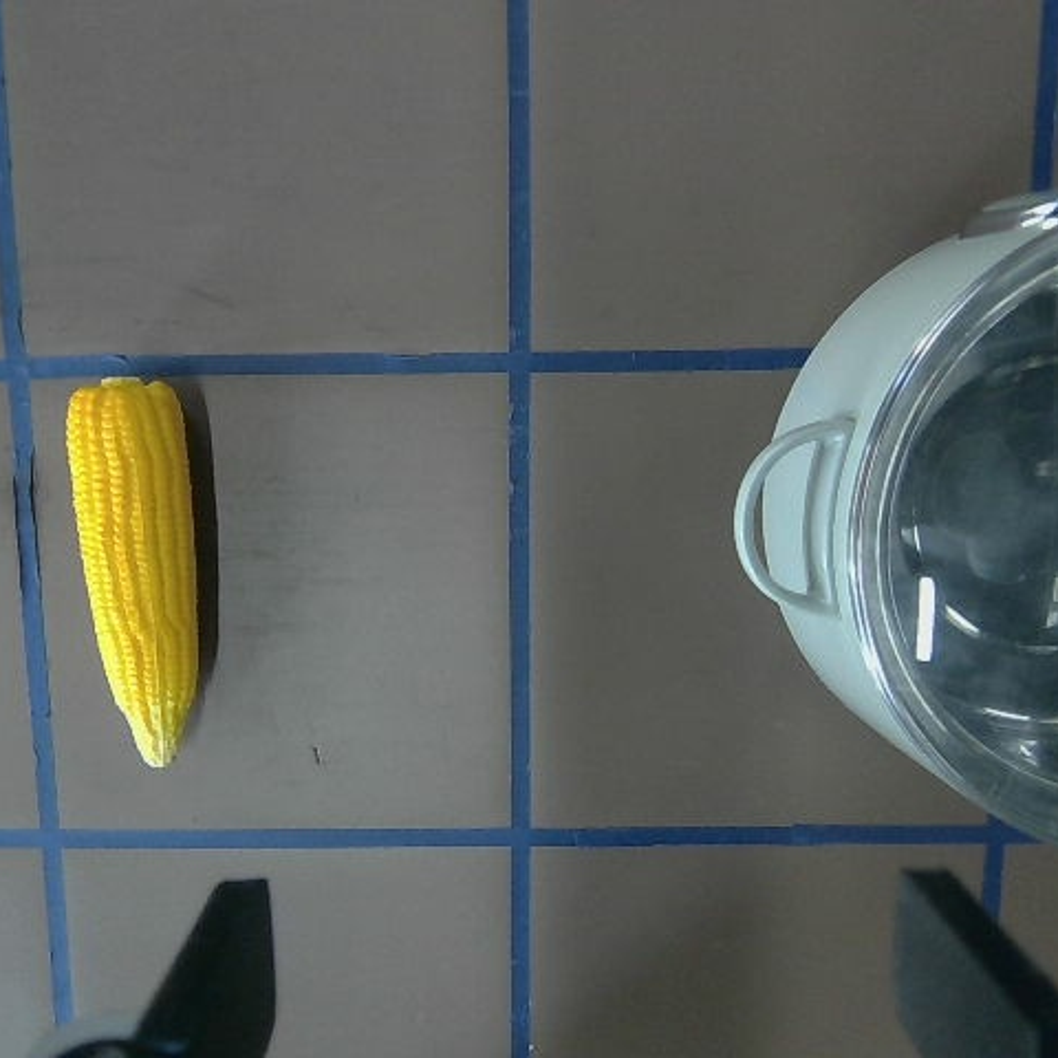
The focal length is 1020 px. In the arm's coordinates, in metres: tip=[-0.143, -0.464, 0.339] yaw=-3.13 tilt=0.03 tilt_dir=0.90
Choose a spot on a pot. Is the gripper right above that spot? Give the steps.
Pot: pixel (803, 497)
Going straight down, the gripper lands at: (536, 557)
Gap right in the picture ~ 0.103 m
Gap up in the picture ~ 0.038 m
Picture right, in the arm's axes = (cos(yaw), sin(yaw)) = (cos(-3.13), sin(-3.13)) = (-1.000, -0.012)
Picture up, in the arm's axes = (-sin(yaw), cos(yaw)) = (0.012, -1.000)
Move = gap right * picture right + gap up * picture up = 0.103 * (-1.000, -0.012) + 0.038 * (0.012, -1.000) = (-0.103, -0.039) m
Goal = tip + move = (-0.143, -0.464) + (-0.103, -0.039) = (-0.246, -0.503) m
Distance to move = sqrt((-0.103)**2 + (-0.039)**2) = 0.110 m
Lined up (within 0.02 m)? 0.110 >= 0.02, so no
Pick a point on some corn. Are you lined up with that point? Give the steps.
Corn: pixel (139, 565)
Going straight down, the gripper lands at: (536, 557)
Gap right in the picture ~ -0.178 m
Gap up in the picture ~ 0.005 m
Picture right, in the arm's axes = (cos(yaw), sin(yaw)) = (cos(-3.13), sin(-3.13)) = (-1.000, -0.012)
Picture up, in the arm's axes = (-sin(yaw), cos(yaw)) = (0.012, -1.000)
Move = gap right * picture right + gap up * picture up = -0.178 * (-1.000, -0.012) + 0.005 * (0.012, -1.000) = (0.178, -0.003) m
Goal = tip + move = (-0.143, -0.464) + (0.178, -0.003) = (0.035, -0.467) m
Distance to move = sqrt(0.178**2 + (-0.003)**2) = 0.178 m
Lined up (within 0.02 m)? 0.178 >= 0.02, so no
